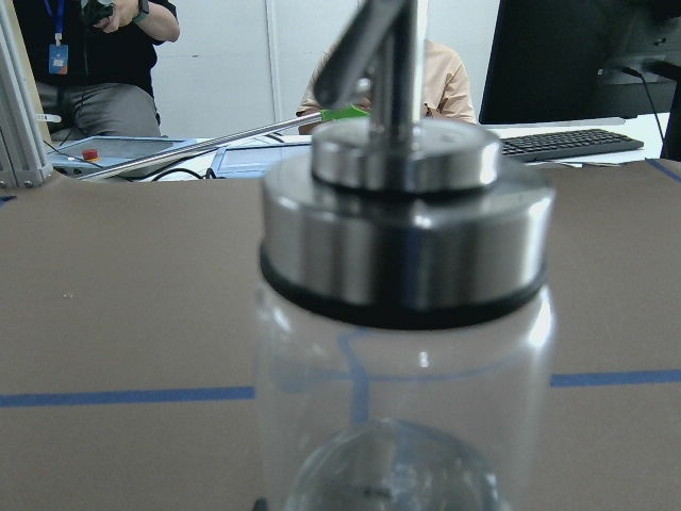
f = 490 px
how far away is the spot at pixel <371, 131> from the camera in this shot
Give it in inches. 12.8
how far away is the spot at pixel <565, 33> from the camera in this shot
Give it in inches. 26.8
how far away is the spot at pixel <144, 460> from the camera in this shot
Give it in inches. 9.4
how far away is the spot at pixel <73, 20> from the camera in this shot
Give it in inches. 58.7
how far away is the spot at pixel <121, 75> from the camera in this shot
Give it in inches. 61.1
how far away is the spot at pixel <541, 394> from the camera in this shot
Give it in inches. 10.7
